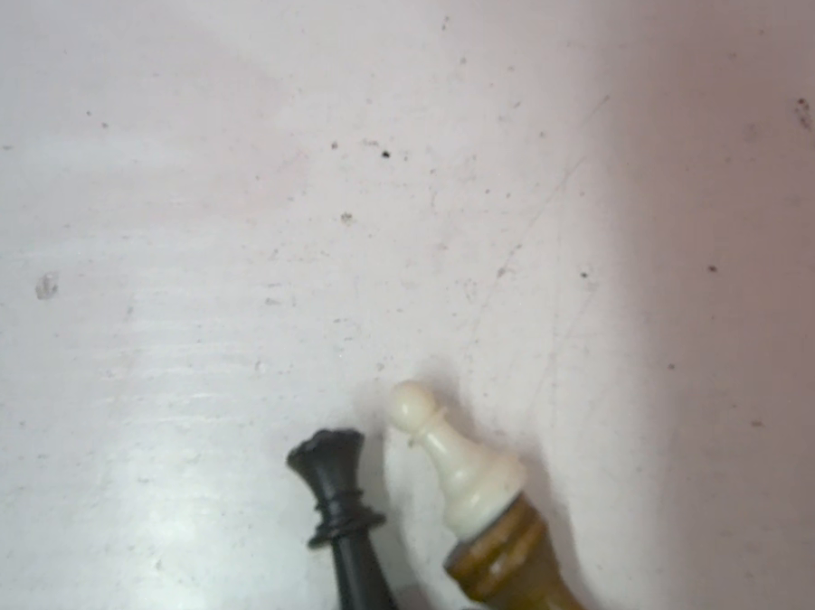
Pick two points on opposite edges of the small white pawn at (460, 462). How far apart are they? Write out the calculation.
Real size ≈ 2.7 cm
Edge pixels: (399, 384), (500, 514)
Apparent size = √((500 - 399)² + (514 - 384)²) = 165 px
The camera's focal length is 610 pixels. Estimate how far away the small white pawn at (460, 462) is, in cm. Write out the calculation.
Distance from the camera = focal length × real size / apparent size = 610 × 2.7 / 165 = 10.0 cm
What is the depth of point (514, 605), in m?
0.091
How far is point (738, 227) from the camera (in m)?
0.118
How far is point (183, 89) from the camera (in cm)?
13.6
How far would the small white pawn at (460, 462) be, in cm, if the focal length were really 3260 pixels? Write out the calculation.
Distance from the camera = focal length × real size / apparent size = 3260 × 2.7 / 165 = 53.3 cm
